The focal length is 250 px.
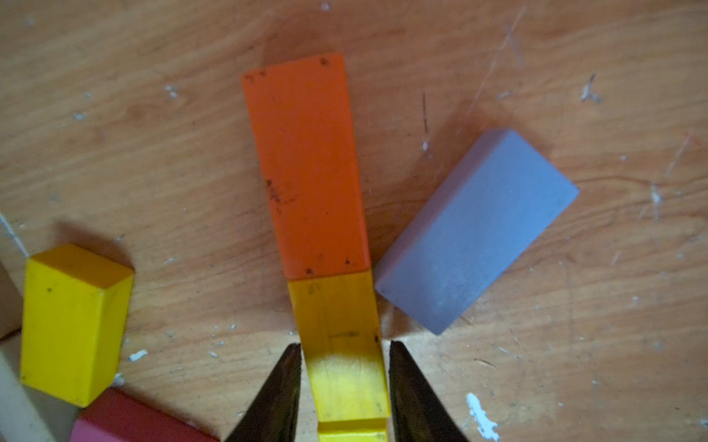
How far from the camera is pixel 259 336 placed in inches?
4.30

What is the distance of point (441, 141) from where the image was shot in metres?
0.085

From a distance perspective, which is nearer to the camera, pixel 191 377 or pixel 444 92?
pixel 444 92

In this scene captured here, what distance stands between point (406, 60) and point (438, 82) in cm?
1.2

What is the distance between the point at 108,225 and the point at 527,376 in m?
0.184

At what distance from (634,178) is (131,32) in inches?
6.92

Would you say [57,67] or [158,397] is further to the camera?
[158,397]

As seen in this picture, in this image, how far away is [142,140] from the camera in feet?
0.300

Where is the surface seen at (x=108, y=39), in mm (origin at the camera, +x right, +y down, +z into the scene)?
(-81, -56, 84)

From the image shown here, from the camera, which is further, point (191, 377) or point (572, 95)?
point (191, 377)

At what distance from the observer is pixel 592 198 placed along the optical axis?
0.086 metres

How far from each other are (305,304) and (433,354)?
61 millimetres

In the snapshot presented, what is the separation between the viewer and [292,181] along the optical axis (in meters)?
0.075

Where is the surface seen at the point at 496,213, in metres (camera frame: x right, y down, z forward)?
(0.045, 0.000, 0.074)

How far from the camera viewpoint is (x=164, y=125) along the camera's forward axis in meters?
0.090

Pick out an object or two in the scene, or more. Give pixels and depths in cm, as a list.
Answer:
- orange plank (306, 165): 7.4 cm
- flat yellow wooden plank (337, 318): 8.6 cm

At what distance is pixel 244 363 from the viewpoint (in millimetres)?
113

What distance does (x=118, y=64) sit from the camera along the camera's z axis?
8.6 centimetres
